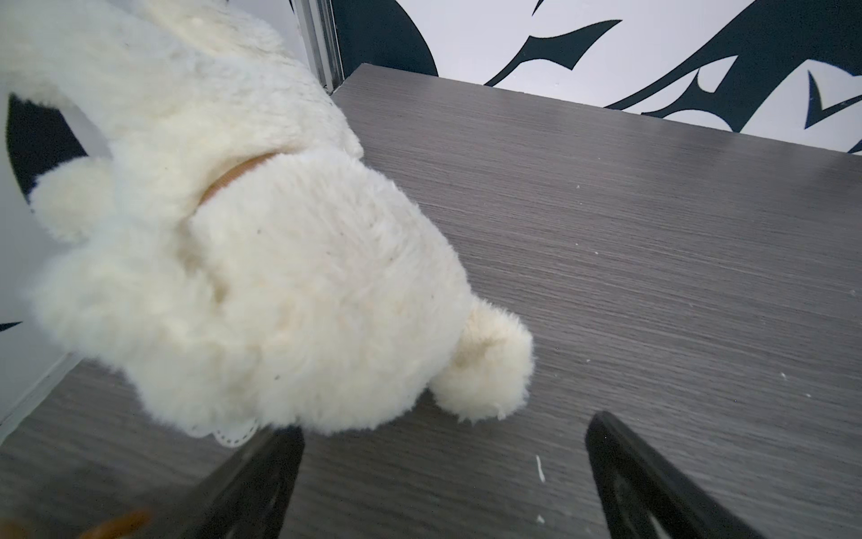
Q: distance left right from fingers to the white plush toy?
A. 0.051 m to the left
B. 0.051 m to the right
A: A
Q: How far does the hand need to go straight ahead to be even with the white plush toy?
A: 0.010 m
